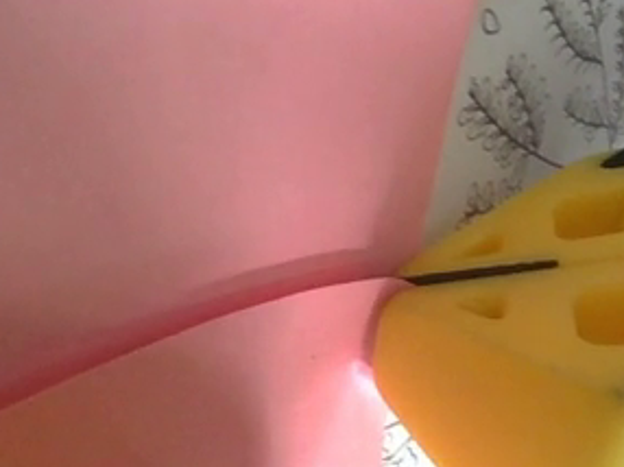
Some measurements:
Input: Next, the distance between pixel 546,435 and pixel 64,49. In millimeters, please. Answer in JSON.
Output: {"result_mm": 60}
Input: What's the straight distance from pixel 598,51 over to pixel 531,217 (millimeters)? Answer in JSON.
Output: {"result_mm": 41}
Input: What's the camera's distance to pixel 557,365 (millimeters)? Answer in JSON.
Output: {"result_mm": 86}
